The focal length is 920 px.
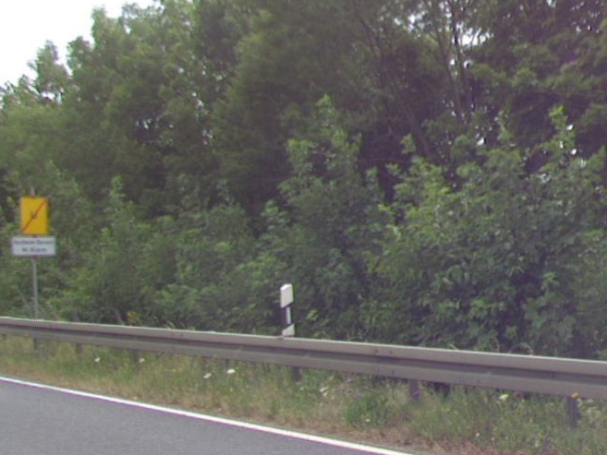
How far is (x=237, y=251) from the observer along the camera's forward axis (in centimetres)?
1693

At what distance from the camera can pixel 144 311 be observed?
64.3ft

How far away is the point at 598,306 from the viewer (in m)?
9.65

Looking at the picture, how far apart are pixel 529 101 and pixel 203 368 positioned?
765 cm

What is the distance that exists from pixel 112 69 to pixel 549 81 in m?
23.7

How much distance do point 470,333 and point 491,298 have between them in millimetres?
458

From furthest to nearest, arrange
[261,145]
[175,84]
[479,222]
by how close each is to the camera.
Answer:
1. [175,84]
2. [261,145]
3. [479,222]

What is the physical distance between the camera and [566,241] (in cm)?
991

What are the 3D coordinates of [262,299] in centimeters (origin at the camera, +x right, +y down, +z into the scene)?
(-58, 109, 1476)

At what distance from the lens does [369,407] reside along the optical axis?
8.94 metres

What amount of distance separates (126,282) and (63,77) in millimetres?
23759

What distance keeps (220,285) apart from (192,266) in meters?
0.95

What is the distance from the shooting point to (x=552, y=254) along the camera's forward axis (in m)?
10.7

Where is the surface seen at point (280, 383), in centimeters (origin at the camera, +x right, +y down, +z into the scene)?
(-24, 176, 1087)

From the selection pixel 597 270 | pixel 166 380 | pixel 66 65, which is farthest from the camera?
pixel 66 65

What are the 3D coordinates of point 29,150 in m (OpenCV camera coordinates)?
(-9.21, -2.53, 34.68)

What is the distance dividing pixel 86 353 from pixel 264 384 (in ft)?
20.1

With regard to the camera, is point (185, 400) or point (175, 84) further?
point (175, 84)

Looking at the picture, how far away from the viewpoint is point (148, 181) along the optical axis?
106 ft

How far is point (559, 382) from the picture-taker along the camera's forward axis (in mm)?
7214

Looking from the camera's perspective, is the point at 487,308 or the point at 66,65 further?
the point at 66,65

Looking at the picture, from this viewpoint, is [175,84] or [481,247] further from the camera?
[175,84]

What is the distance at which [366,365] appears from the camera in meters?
9.13
